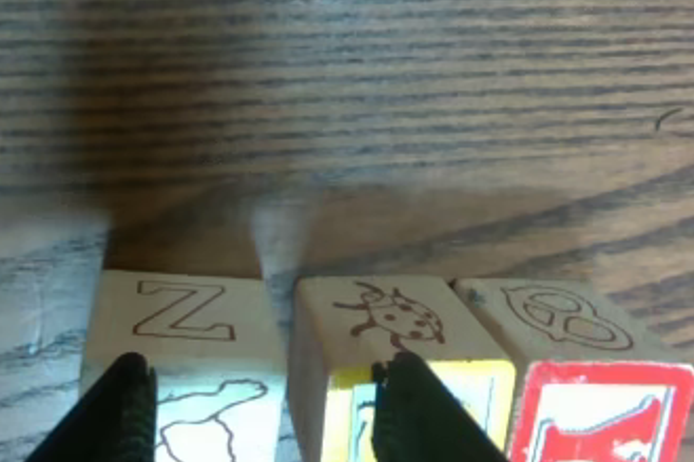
How should I move, left or right, to get my gripper in line with the pretzel block @ 608,382?
The answer is right.
how far r the fingers from the pale block @ 193,319
Answer in centimeters.
Roughly 2.0 cm.
Quick check: fingertips to the pretzel block @ 608,382, along the approach axis, how far in centimeters?
1.0 cm in the pointing direction.
